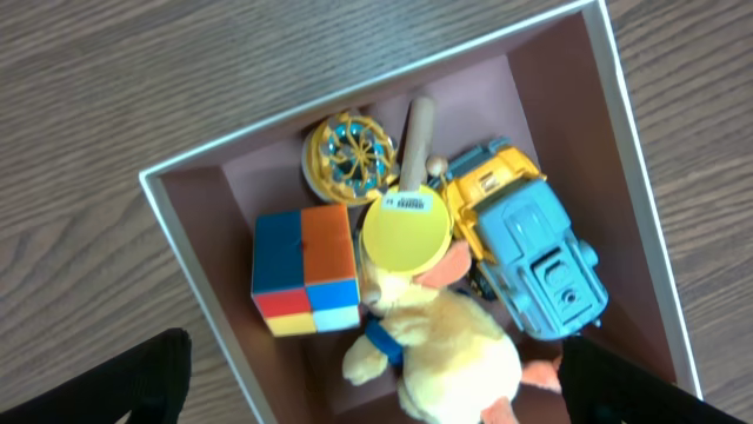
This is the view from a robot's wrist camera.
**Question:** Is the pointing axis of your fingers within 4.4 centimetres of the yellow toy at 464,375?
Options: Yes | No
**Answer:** No

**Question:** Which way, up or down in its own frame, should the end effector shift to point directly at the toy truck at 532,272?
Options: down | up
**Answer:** down

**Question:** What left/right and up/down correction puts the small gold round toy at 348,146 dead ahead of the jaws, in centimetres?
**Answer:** 1.4 centimetres left, 1.5 centimetres up

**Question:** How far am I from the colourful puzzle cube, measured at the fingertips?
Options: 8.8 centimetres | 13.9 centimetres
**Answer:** 8.8 centimetres

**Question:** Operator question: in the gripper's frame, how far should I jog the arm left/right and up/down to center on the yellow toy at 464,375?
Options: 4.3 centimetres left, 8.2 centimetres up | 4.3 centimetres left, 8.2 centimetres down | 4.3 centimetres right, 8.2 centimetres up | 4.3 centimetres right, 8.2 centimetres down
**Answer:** 4.3 centimetres right, 8.2 centimetres down

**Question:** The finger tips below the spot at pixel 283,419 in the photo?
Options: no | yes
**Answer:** no

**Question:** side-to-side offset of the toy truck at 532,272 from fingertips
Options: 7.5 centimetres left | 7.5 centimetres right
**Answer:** 7.5 centimetres right

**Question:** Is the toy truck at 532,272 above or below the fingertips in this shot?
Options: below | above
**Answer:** above

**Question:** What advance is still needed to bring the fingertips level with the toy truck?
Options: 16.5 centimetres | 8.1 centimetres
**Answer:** 8.1 centimetres

